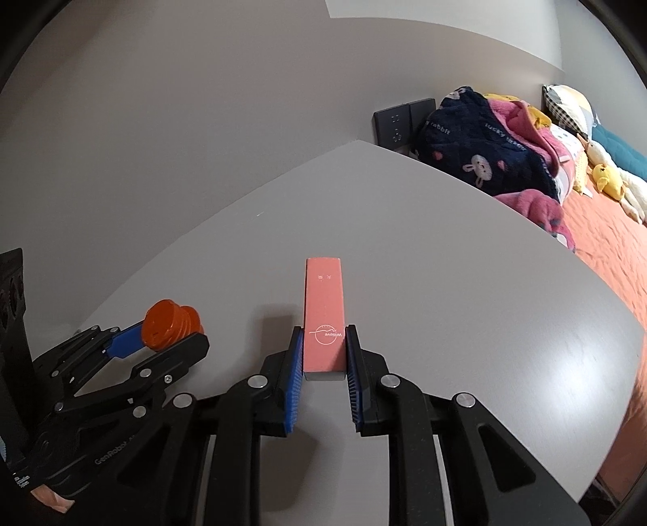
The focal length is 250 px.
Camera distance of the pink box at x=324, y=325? 4.6 in
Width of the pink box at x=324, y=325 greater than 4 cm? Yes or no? no
